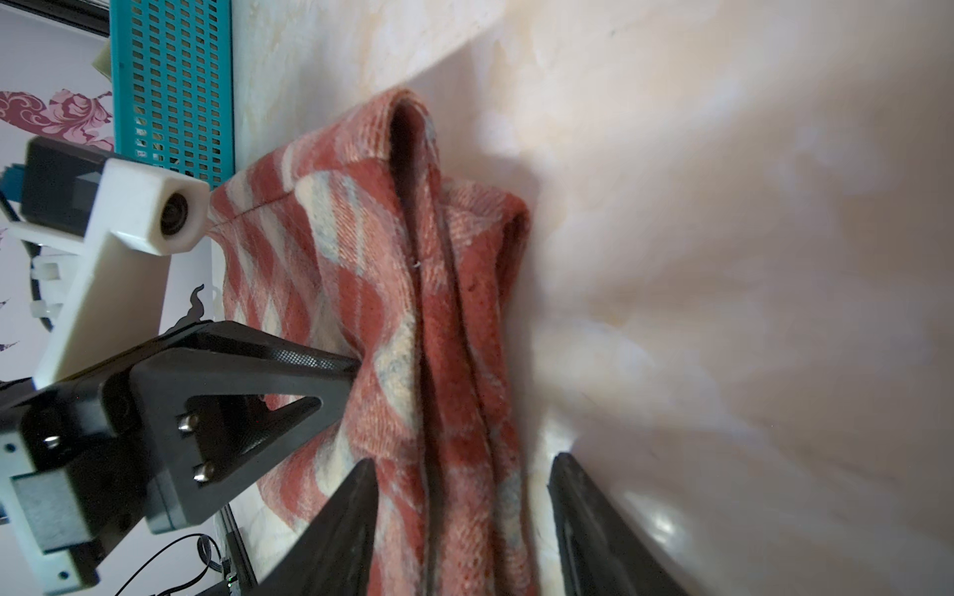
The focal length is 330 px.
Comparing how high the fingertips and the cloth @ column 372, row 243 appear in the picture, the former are lower.
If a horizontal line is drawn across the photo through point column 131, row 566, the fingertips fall above it.
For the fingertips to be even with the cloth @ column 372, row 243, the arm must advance 5 centimeters.
